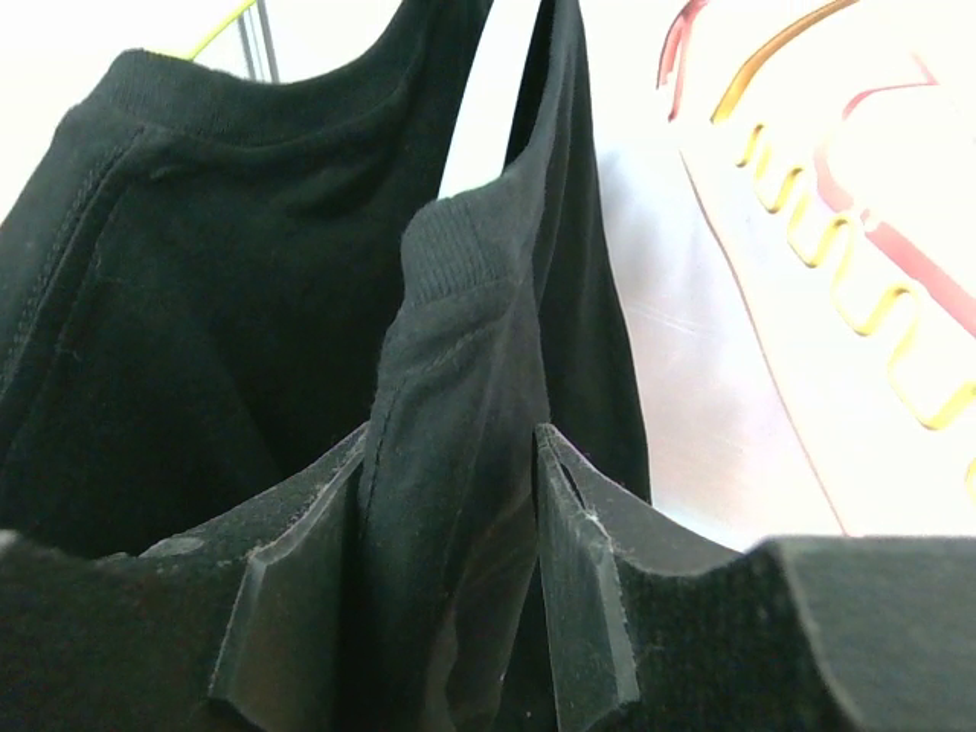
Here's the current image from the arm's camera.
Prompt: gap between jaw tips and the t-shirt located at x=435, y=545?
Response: approximately 4.4 cm

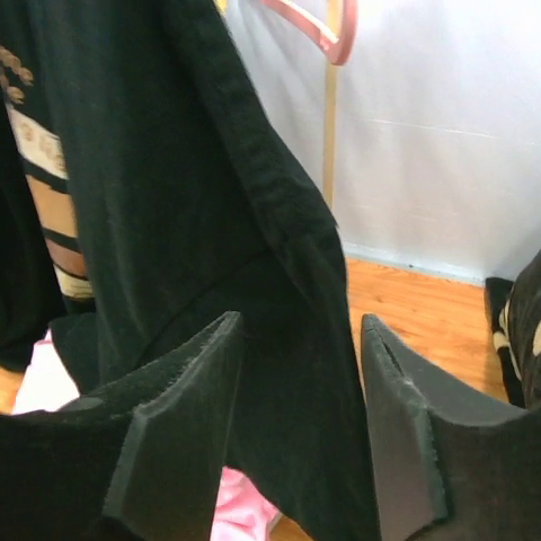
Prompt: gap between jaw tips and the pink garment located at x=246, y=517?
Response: approximately 24.0 cm

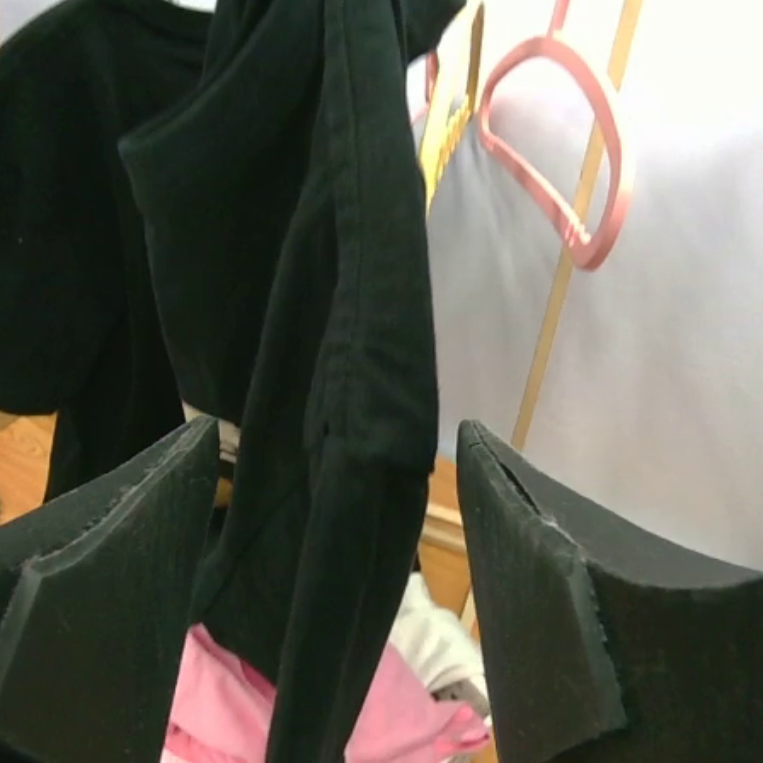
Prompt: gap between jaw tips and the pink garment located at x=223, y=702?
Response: approximately 29.0 cm

